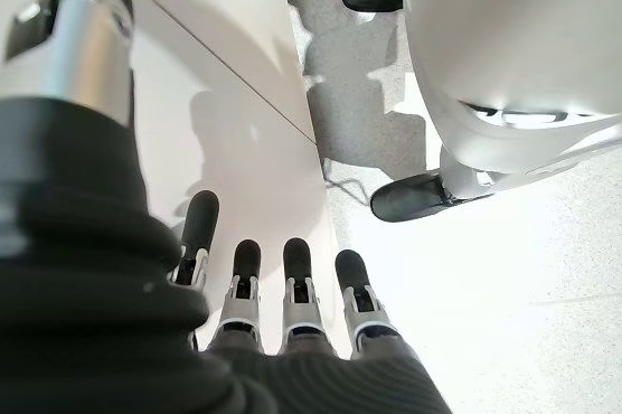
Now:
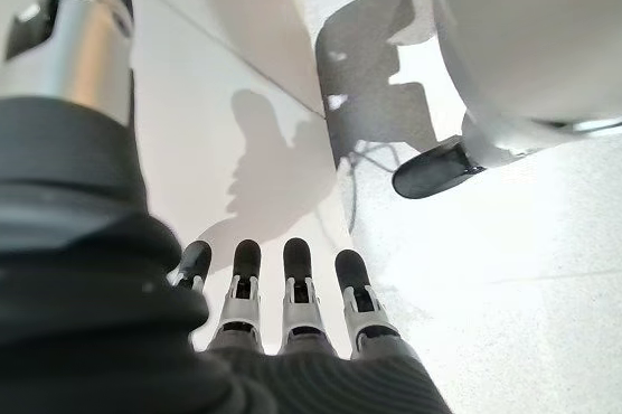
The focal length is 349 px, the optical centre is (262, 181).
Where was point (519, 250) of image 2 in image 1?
[508, 276]
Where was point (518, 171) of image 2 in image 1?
[503, 198]
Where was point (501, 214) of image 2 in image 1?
[489, 240]
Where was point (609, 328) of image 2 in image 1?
[598, 354]
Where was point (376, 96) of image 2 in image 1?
[364, 124]
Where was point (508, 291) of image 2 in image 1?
[499, 318]
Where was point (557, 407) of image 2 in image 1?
out of view
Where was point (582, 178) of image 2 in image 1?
[564, 205]
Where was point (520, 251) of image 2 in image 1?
[509, 277]
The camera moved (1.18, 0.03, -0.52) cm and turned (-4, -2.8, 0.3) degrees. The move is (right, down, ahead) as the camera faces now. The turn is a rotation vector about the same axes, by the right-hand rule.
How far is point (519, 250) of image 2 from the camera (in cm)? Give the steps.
Same point in image 1: (508, 276)
Lens distortion: too large to triangulate
Estimated depth ≈ 50.1 cm
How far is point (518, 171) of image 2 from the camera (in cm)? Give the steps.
Same point in image 1: (503, 198)
Lens distortion: too large to triangulate
Estimated depth ≈ 50.3 cm
